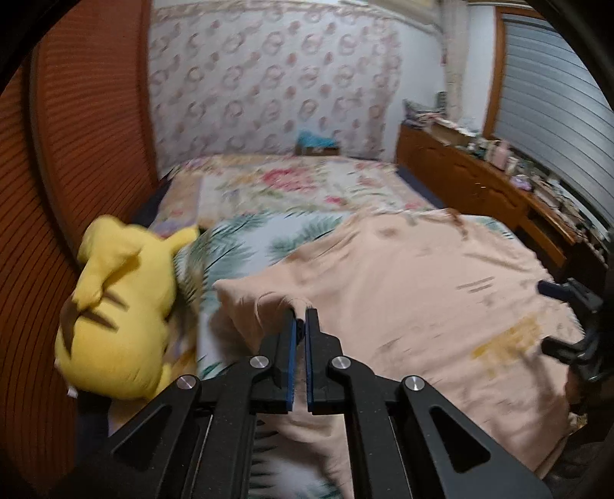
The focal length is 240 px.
**Question:** distance from the bed at 291,185 to the shirt at 415,291?
(a) 90.9 centimeters (b) 248.4 centimeters (c) 150.3 centimeters (d) 410.6 centimeters
**Answer:** a

**Question:** Check whether the distance from the camera to the shirt at 415,291 is below 20 centimeters.
(a) Yes (b) No
**Answer:** b

**Question:** Depth of the bed at 291,185 from the viewer?
(a) 107.2 centimeters (b) 168.0 centimeters
**Answer:** a

